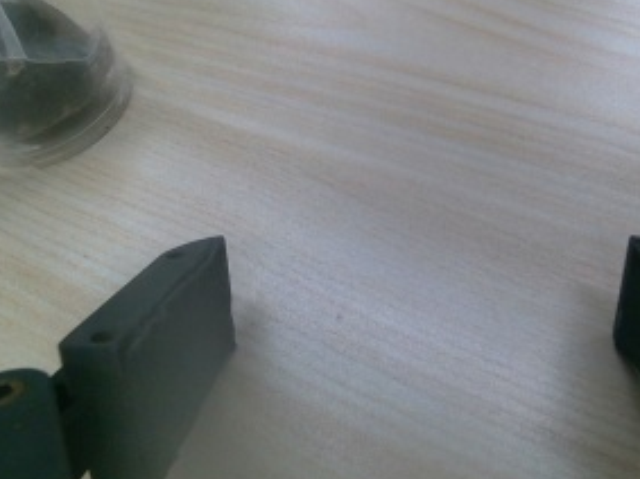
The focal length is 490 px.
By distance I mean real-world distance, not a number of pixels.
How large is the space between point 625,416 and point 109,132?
14.1cm

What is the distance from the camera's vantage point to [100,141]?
5.42 inches

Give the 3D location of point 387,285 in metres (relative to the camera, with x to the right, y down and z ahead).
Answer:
(0.016, 0.010, 0.109)

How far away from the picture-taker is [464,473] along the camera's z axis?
3.54 inches

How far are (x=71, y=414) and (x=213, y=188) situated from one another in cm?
7.2

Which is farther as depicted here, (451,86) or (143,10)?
(143,10)

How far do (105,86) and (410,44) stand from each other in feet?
0.282

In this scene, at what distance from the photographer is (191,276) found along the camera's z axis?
0.265 feet

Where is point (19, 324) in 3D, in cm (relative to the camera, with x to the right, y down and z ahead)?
(-6.5, 1.8, 11.5)

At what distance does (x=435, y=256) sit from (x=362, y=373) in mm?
31

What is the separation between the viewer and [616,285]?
0.103 m

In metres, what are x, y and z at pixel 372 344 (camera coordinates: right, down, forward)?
(0.011, 0.022, 0.104)

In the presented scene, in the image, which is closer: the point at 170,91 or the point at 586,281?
the point at 586,281

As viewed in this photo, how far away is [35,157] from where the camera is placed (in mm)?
134

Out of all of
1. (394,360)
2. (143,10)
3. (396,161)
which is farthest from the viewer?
(143,10)

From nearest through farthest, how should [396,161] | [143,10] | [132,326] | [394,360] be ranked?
[132,326] < [394,360] < [396,161] < [143,10]

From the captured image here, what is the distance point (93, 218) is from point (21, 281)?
20 millimetres

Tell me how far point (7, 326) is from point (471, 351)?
100 millimetres

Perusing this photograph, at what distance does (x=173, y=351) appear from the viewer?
7.5 cm

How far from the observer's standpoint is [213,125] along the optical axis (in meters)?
0.136

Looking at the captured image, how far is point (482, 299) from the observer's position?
0.105m

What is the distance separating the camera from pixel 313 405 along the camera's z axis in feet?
0.326

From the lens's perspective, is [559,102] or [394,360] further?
[559,102]
